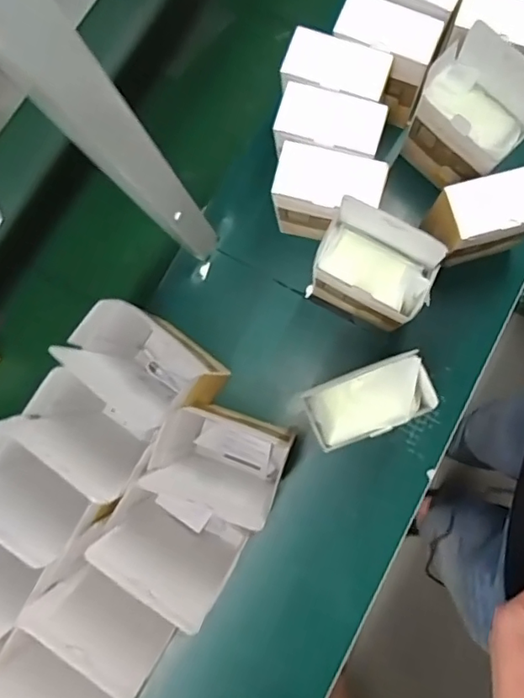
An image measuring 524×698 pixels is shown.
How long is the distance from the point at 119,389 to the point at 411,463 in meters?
0.374

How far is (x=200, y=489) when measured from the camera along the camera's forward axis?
1.869ft

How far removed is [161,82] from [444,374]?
1.810 feet

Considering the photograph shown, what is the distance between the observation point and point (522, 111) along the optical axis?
55.1 centimetres

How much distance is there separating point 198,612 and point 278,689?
267 mm

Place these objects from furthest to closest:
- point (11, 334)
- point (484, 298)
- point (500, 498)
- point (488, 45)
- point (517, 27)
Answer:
point (500, 498) → point (11, 334) → point (484, 298) → point (517, 27) → point (488, 45)

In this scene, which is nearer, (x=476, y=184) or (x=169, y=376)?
(x=476, y=184)

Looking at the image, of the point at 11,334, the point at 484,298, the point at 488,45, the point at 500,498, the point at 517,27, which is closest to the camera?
the point at 488,45

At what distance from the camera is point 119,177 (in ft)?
1.652

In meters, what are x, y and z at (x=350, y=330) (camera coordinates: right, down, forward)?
(0.122, -0.029, 0.731)

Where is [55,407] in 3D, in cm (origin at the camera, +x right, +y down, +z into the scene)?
(-21.0, 5.4, 60.9)

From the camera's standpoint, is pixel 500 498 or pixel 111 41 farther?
pixel 500 498

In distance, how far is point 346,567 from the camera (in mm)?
732

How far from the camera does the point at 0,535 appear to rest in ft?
1.703

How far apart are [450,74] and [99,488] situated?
563 millimetres

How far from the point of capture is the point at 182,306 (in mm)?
776

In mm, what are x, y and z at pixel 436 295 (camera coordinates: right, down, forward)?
(238, -74, 708)

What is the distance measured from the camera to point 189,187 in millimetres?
770

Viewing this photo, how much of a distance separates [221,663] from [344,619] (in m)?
0.154

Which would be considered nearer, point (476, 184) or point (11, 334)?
point (476, 184)

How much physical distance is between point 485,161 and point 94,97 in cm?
42.5

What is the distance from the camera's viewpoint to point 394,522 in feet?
2.368

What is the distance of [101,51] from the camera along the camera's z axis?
820mm
